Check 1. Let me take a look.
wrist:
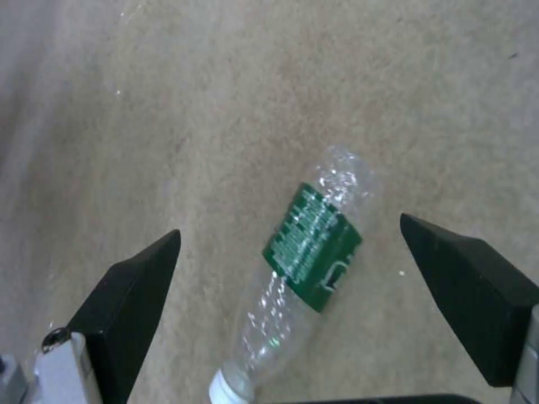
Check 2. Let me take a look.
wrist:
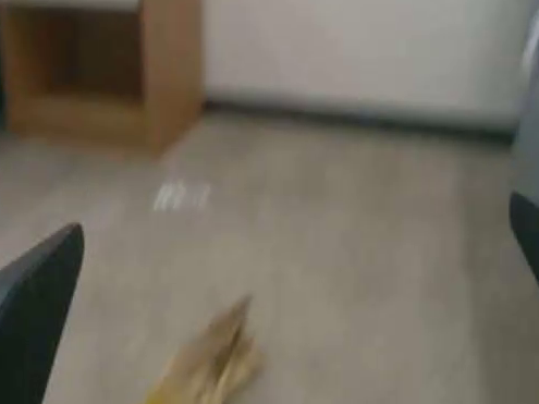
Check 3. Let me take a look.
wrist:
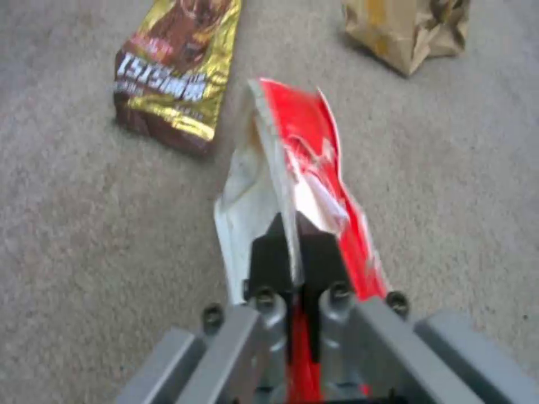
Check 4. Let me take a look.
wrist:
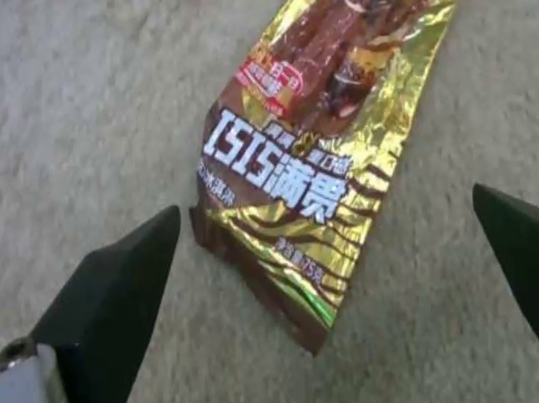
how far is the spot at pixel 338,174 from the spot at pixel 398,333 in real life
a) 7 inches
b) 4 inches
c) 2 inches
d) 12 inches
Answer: c
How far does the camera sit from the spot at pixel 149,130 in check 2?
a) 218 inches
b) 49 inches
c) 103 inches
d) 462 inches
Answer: b
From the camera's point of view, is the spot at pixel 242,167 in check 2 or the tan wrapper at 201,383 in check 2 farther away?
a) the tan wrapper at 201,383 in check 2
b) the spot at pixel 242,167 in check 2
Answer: b
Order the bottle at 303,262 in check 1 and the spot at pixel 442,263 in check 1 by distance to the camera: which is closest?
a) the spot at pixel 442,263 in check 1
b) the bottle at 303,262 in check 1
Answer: a
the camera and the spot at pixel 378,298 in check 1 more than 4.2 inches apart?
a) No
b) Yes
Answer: b
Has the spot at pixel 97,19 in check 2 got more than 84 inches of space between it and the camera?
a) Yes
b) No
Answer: b
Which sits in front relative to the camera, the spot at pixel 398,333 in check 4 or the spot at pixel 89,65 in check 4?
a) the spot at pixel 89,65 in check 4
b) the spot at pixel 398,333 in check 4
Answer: b
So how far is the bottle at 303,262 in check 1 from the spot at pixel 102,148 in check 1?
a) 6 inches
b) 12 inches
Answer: b
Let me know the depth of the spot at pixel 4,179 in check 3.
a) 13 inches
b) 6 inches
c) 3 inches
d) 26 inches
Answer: b
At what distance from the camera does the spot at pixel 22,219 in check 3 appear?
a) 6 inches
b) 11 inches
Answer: a
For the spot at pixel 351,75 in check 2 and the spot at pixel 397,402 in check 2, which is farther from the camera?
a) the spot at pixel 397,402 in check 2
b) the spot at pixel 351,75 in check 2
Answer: b
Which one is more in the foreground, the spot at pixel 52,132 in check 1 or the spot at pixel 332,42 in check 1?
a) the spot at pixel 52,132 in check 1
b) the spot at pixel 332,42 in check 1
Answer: b
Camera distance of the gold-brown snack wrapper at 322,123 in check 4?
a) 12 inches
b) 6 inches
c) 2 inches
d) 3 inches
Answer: b
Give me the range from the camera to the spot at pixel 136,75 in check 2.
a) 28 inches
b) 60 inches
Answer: b
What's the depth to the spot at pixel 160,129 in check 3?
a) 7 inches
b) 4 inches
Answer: a
